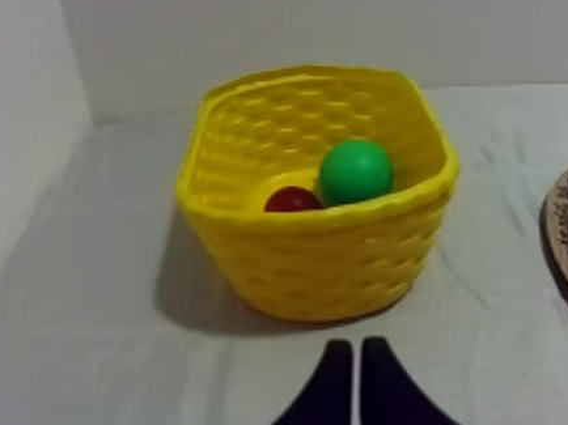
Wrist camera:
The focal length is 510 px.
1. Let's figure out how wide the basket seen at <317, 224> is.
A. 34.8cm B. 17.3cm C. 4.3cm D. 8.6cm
B. 17.3cm
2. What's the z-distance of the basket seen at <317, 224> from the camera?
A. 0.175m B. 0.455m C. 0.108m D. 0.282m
D. 0.282m
